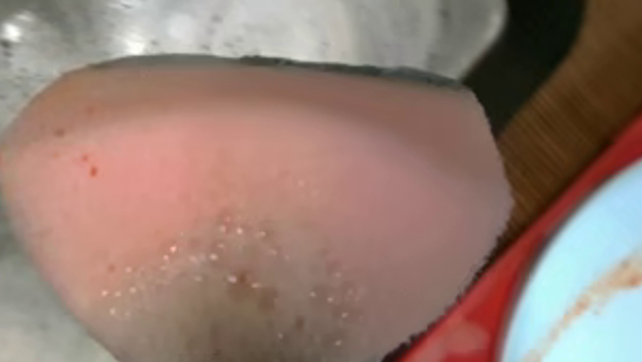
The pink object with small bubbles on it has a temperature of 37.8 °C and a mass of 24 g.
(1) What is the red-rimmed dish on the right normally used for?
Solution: It is normally used for holding or serving food.
(2) Report the depth value at pixel (411,241). (in centimetres) Answer in JSON.
Solution: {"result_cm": 7.9}
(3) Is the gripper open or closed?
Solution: The gripper's state can't be told, because no fingers or jaws are clearly visible.
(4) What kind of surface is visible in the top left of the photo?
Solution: A shiny, wet metal surface
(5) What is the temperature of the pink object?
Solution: 37.8 °C
